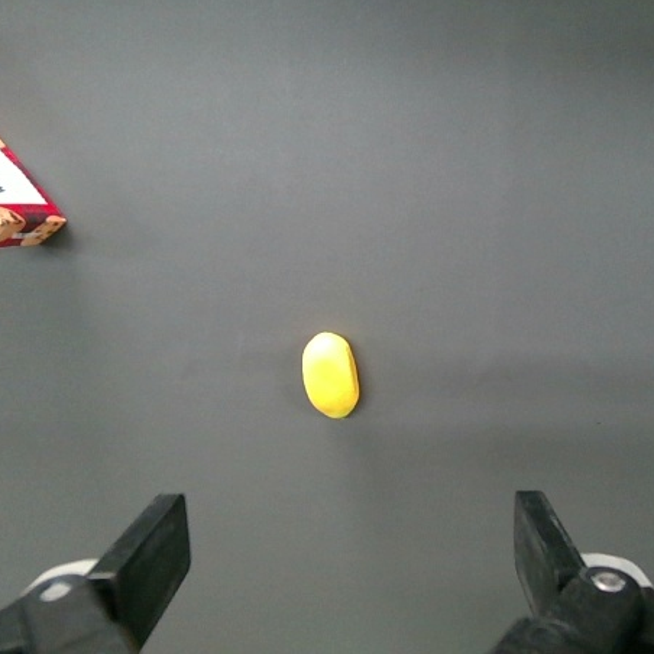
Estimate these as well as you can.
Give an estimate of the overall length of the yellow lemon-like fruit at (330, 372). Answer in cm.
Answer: ~8.4 centimeters
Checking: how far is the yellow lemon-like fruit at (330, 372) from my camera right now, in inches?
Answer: ~20.6 inches
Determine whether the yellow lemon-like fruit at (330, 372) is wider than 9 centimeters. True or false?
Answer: false
